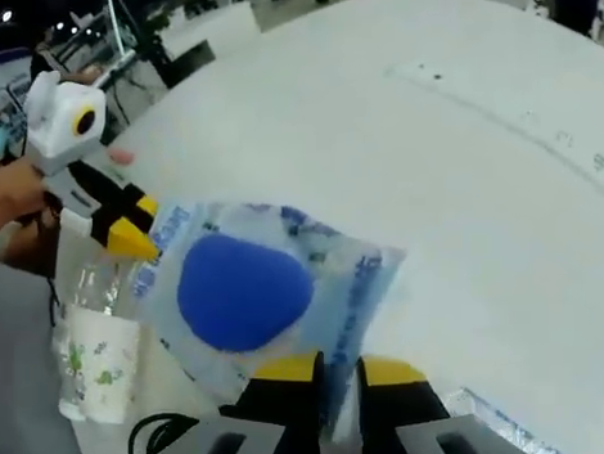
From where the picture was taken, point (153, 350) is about 182 millimetres away.
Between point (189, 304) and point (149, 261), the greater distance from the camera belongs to point (149, 261).
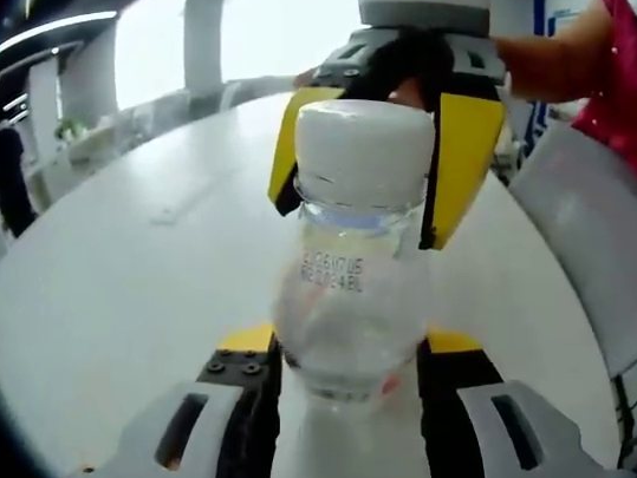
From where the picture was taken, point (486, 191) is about 401 millimetres away.
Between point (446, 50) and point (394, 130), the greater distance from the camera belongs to point (446, 50).
